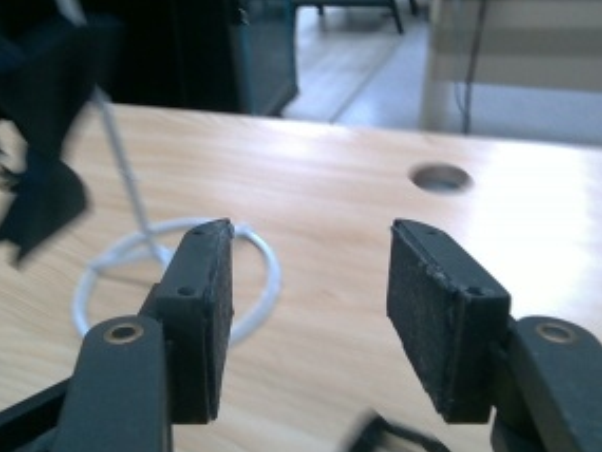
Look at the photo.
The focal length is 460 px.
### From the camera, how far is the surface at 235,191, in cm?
~40.2 cm

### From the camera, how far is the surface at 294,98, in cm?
~213.1 cm

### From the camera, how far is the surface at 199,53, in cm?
~140.4 cm

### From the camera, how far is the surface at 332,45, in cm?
~289.8 cm

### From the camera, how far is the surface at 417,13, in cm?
~333.5 cm

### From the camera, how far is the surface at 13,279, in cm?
~32.4 cm

